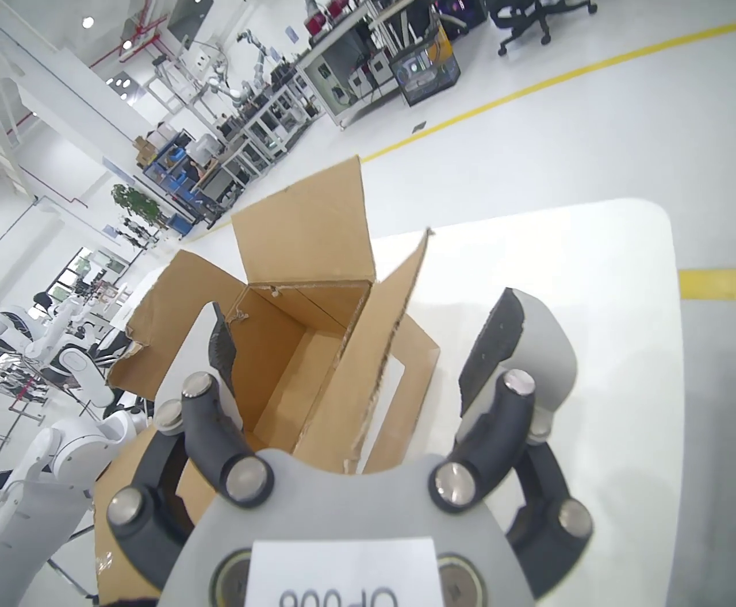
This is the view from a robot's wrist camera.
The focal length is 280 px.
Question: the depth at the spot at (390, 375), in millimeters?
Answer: 287 mm or so.

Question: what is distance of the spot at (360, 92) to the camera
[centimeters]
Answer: Approximately 308.8 cm.

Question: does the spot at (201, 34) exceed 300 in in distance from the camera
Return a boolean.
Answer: false

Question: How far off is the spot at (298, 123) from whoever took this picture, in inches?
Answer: About 198.1 in from the camera.

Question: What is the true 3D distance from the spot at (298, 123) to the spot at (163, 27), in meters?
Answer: Straight line: 3.602 m.

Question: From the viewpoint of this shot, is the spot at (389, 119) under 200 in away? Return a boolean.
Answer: true

